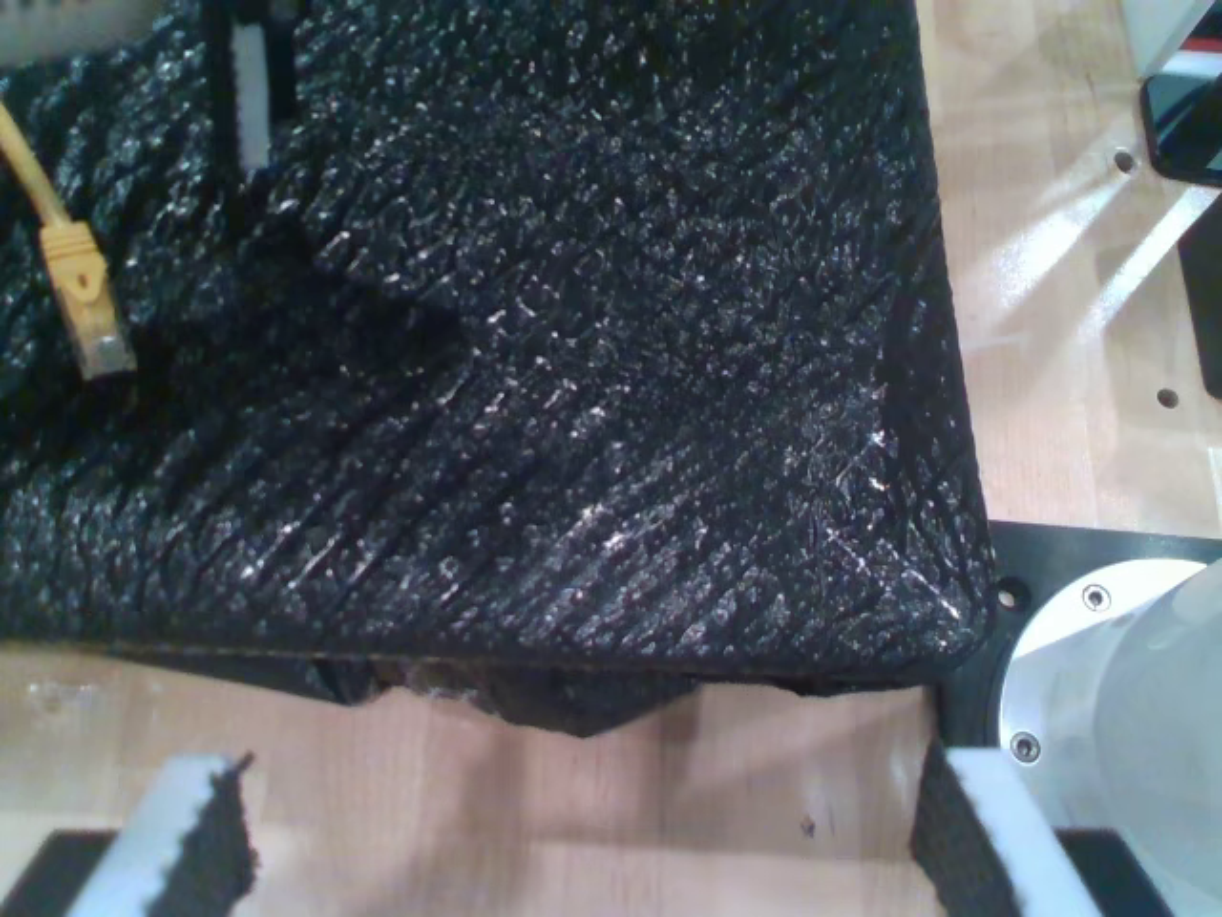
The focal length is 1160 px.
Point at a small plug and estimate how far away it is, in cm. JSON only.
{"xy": [73, 258], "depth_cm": 26.0}
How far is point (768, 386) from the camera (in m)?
0.283
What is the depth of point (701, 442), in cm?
27.5
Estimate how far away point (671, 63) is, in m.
0.326
